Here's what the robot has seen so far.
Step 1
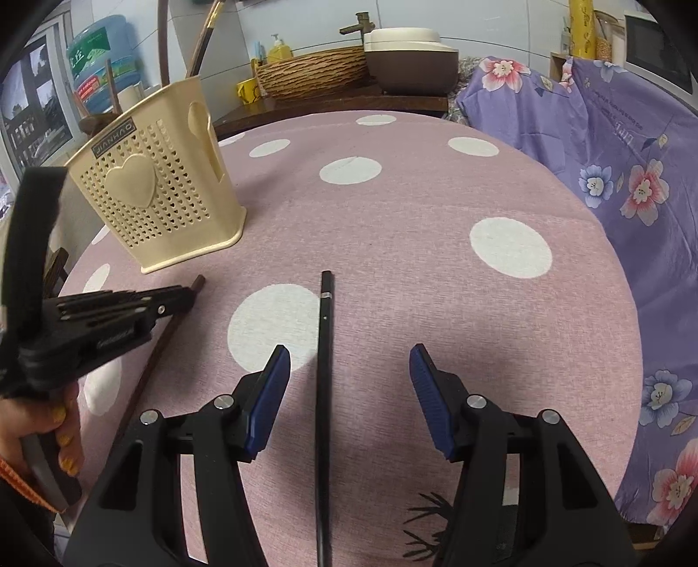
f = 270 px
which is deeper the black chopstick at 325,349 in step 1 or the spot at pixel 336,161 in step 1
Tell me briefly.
Looks like the spot at pixel 336,161 in step 1.
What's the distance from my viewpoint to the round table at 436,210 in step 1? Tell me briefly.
21.8 cm, roughly.
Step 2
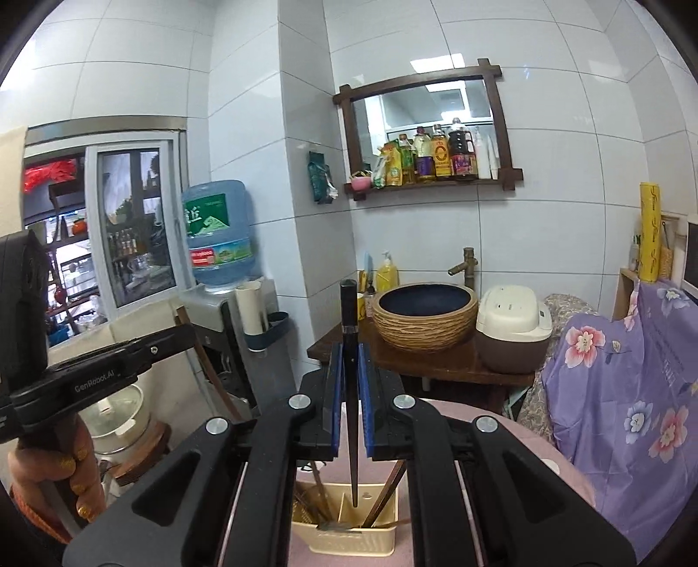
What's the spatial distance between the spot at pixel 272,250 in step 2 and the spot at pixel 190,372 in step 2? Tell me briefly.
Looks like 67.2 cm.
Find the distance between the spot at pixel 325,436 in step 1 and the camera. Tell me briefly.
The camera is 11.8 cm from the spot at pixel 325,436 in step 1.
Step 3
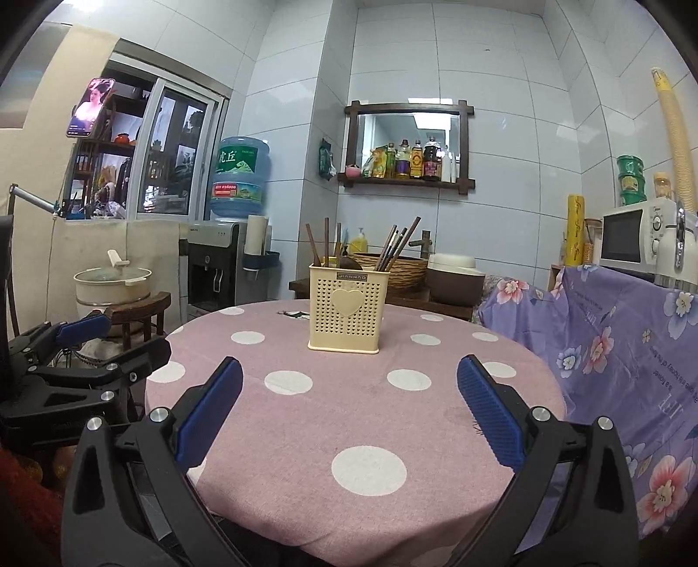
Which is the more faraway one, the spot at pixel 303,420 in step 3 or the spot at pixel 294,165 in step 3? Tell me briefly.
The spot at pixel 294,165 in step 3 sits farther back.
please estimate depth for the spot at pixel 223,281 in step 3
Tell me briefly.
The spot at pixel 223,281 in step 3 sits about 107.4 cm away.
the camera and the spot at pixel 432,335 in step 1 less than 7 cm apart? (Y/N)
N.
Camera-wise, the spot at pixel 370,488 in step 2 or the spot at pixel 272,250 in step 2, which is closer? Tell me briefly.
Pretty sure it's the spot at pixel 370,488 in step 2.
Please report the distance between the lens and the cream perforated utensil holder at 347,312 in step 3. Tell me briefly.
Depth: 47.3 cm.
